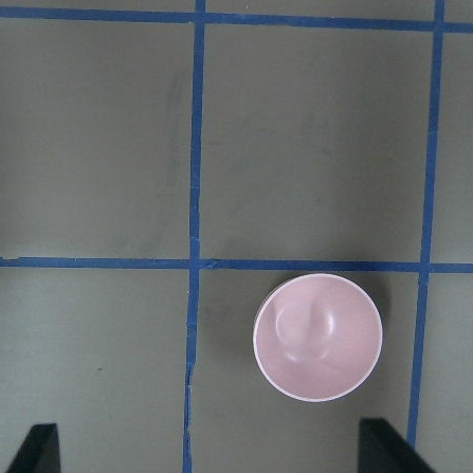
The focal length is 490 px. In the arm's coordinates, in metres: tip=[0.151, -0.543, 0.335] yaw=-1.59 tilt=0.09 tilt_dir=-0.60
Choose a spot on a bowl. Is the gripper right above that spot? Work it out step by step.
Bowl: pixel (319, 332)
Where the gripper would land: (169, 302)
Gap right in the picture ≈ 0.151 m
Gap up in the picture ≈ -0.034 m
Picture right, in the arm's axes = (cos(yaw), sin(yaw)) = (cos(-1.59), sin(-1.59)) = (-0.019, -1.000)
Picture up, in the arm's axes = (-sin(yaw), cos(yaw)) = (1.000, -0.019)
Move = gap right × picture right + gap up × picture up = 0.151 × (-0.019, -1.000) + (-0.034) × (1.000, -0.019) = (-0.037, -0.150) m
Goal = tip + move = (0.151, -0.543) + (-0.037, -0.150) = (0.114, -0.693) m
Distance to move = √((-0.037)² + (-0.150)²) = 0.154 m
Lined up (within 0.02 m)? 0.154 ≥ 0.02, so no
